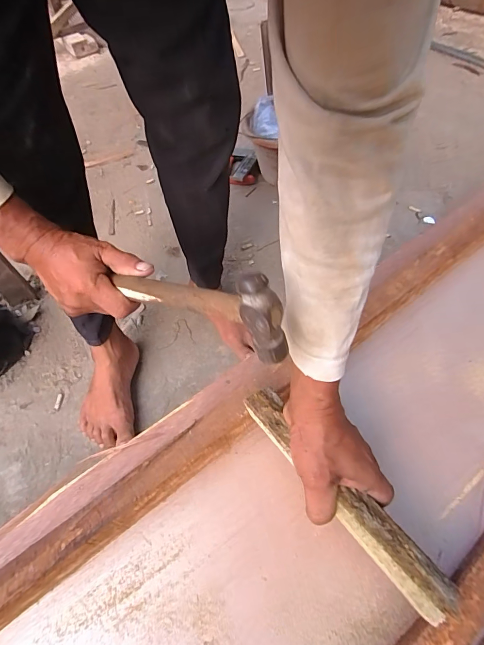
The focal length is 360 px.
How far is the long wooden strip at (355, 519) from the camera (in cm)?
35.0
